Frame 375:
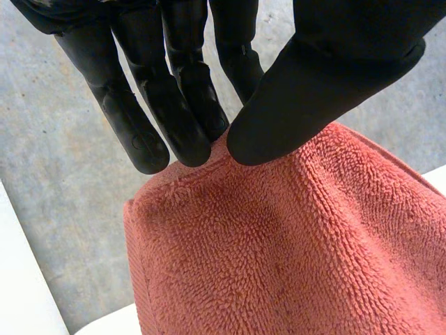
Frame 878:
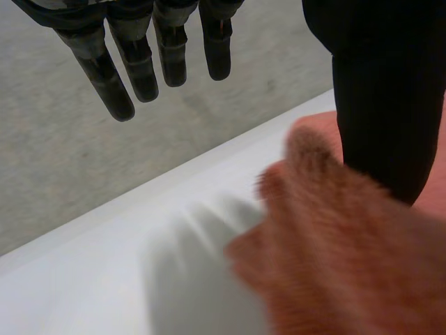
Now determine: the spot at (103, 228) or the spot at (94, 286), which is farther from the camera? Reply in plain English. Of the spot at (103, 228) and the spot at (94, 286), the one with the larger depth is the spot at (103, 228).
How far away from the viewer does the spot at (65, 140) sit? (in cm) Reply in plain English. Seen from the camera, the spot at (65, 140) lies at a depth of 49.9 cm.
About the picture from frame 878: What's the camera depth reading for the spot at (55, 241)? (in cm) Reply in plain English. Looking through the camera, the spot at (55, 241) is about 41.8 cm away.
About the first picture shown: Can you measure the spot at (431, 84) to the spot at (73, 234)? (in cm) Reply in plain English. The distance from the spot at (431, 84) to the spot at (73, 234) is 109.5 cm.
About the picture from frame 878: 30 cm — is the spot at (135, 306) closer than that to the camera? Yes.
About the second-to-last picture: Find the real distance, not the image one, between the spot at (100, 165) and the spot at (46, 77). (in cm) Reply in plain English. The vector from the spot at (100, 165) to the spot at (46, 77) has a length of 23.7 cm.
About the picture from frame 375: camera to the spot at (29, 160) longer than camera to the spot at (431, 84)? No.
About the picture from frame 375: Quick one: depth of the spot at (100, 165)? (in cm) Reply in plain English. The distance between the lens and the spot at (100, 165) is 66.3 cm.
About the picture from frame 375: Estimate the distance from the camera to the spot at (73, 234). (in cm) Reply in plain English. The camera is separated from the spot at (73, 234) by 65.6 cm.
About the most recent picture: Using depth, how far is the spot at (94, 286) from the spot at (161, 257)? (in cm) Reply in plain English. The direct distance between the spot at (94, 286) and the spot at (161, 257) works out to 6.2 cm.
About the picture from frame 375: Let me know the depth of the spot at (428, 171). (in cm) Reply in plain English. Seen from the camera, the spot at (428, 171) lies at a depth of 83.6 cm.
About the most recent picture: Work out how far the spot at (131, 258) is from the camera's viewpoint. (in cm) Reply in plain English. Relative to the camera, the spot at (131, 258) sits at a depth of 24.9 cm.
